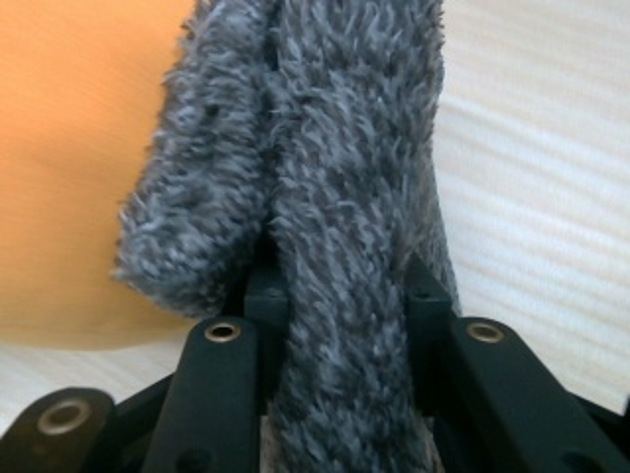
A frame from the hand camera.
- Find how much deeper the spot at pixel [42, 83] is than the spot at pixel [323, 168] in this image. Answer in centimeters. Just the number.
= 10.3
- Depth check: which is nearer the camera, the spot at pixel [239, 373] or the spot at pixel [564, 123]?
= spot at pixel [239, 373]
- Estimate the true distance between the spot at pixel [443, 424] and the spot at pixel [42, 83]. Answer in centimeters. Just the number.
= 20.1
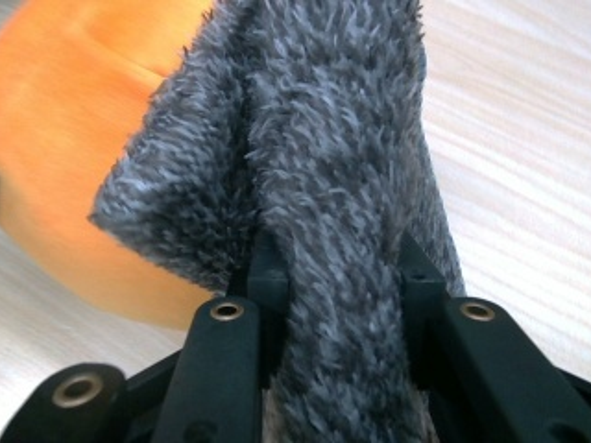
- Find how much deeper the spot at pixel [10, 290] is than the spot at pixel [294, 71] in this image. Answer in centimeters. Just the number.
= 9.7
- Depth check: which is nearer the camera, the spot at pixel [364, 119] or the spot at pixel [4, 181]?
= spot at pixel [364, 119]
- Estimate the true distance between the spot at pixel [4, 181] and the spot at pixel [294, 71]. Answer in centimeters. Just the number.
= 9.8
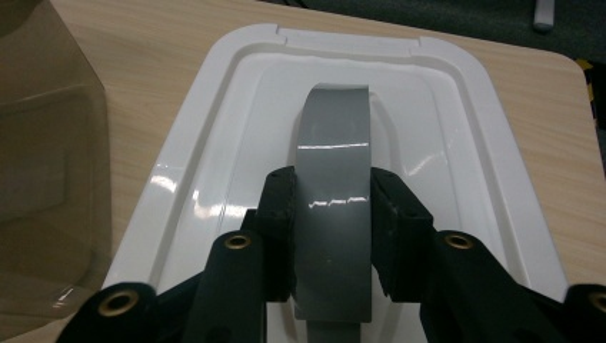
- Find how much deeper the spot at pixel [112, 122] is than the spot at pixel [230, 243] in this image. Answer in centimeters. Just the number.
= 18.3
- Depth check: which is nearer the camera, the spot at pixel [533, 46] or the spot at pixel [586, 152]?
= spot at pixel [586, 152]
- Estimate the true distance between the spot at pixel [112, 122] and the spot at pixel [200, 249]. Answer in centimeters. Just the number.
= 15.3
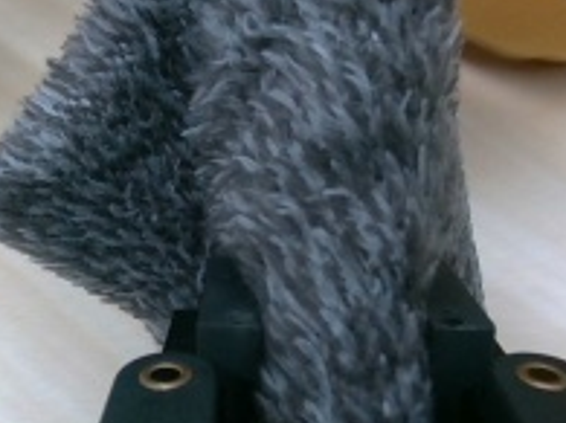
- Find how much deeper the spot at pixel [10, 253] is than the spot at pixel [291, 212] in this image. Answer in centimeters. Just the number.
= 10.5
- Depth check: which is nearer the camera, the spot at pixel [233, 186] or the spot at pixel [538, 331]?
= spot at pixel [233, 186]
- Estimate the true distance between the spot at pixel [233, 186] and the spot at pixel [372, 363]. Answer in centimeters. Just the number.
= 2.9
